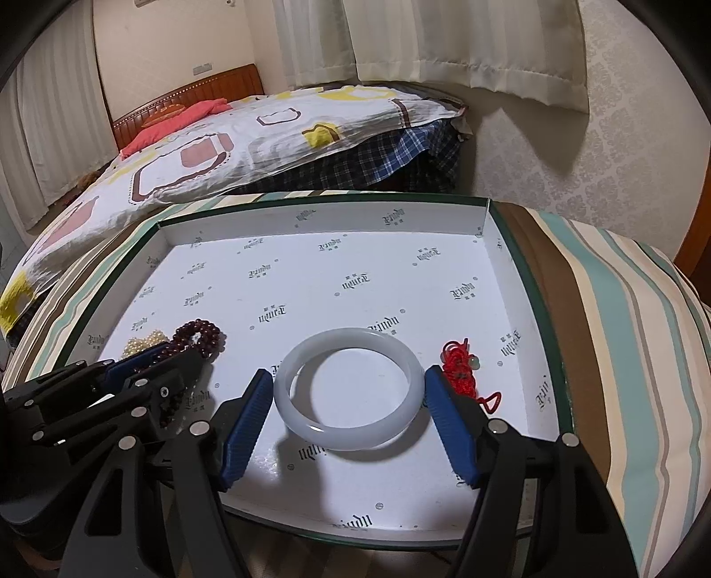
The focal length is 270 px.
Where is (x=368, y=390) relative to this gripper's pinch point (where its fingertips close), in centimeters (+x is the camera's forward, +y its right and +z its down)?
(0.3, 1.0, 0.6)

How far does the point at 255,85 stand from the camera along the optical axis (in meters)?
1.766

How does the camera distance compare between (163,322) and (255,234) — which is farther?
(255,234)

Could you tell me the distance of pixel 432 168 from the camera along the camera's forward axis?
2.578 ft

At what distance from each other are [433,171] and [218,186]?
2.191 ft

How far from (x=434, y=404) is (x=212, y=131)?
32.33 inches

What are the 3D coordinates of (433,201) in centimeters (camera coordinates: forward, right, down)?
(19.1, 6.7, -8.0)

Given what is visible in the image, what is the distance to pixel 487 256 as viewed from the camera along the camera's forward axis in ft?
0.606

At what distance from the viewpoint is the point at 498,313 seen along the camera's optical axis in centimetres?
15.1

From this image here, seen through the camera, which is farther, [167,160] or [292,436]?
[167,160]

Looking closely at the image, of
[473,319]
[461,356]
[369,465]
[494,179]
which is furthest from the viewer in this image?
[494,179]

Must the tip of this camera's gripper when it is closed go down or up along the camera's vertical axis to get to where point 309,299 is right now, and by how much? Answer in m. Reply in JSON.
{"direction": "up", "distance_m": 0.040}

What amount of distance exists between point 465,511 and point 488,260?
166 millimetres

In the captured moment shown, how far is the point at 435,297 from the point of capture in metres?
0.166

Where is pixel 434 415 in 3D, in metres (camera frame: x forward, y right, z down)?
(0.100, 0.036, 0.044)

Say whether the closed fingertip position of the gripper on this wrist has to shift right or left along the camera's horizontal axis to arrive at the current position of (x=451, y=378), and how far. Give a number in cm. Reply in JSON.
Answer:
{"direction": "right", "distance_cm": 4.8}

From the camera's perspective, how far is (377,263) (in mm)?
193

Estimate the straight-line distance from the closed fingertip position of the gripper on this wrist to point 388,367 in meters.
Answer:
0.023

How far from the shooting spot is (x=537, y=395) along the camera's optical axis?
102 mm

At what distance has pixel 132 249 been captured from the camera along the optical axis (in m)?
0.211

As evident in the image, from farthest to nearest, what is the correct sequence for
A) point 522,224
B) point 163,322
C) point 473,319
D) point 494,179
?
point 494,179
point 522,224
point 163,322
point 473,319

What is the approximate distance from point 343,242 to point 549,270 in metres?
0.169

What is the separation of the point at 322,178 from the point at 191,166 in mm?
320

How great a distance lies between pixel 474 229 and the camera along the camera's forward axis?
19.9 centimetres

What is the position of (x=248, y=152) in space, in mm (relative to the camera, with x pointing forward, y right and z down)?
(499, -213, -332)

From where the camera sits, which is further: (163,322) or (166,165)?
(166,165)
